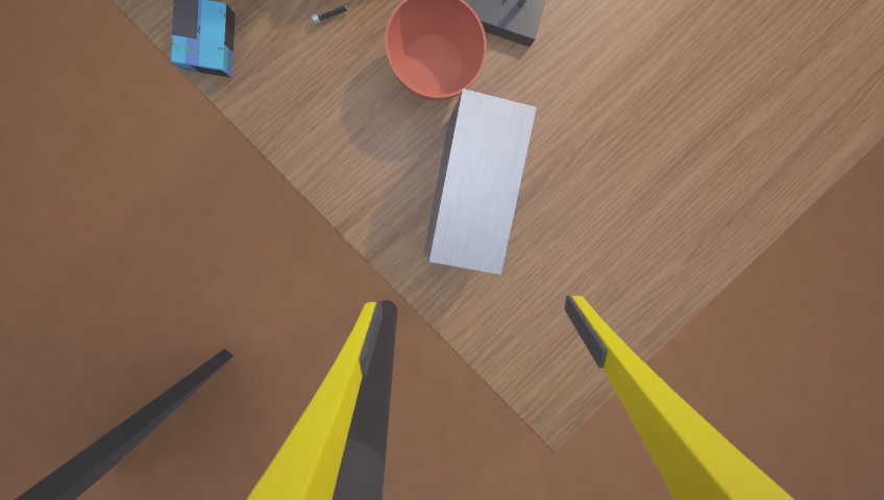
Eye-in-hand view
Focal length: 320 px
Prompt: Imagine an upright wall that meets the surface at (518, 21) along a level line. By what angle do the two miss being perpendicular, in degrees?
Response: 0°

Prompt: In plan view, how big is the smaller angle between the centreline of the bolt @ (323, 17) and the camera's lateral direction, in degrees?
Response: 24°

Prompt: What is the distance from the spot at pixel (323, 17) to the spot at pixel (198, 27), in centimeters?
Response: 9.8 cm

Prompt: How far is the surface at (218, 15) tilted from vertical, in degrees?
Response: 89°

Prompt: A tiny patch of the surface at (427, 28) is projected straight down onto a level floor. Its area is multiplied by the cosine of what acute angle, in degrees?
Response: 53°

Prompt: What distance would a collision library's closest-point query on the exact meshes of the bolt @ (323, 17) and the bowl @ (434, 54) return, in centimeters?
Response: 5.2 cm

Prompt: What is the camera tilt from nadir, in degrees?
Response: 9°

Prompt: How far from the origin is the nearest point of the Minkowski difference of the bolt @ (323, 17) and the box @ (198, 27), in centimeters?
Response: 6.3 cm

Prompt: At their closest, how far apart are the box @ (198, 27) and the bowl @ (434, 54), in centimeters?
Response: 13.2 cm

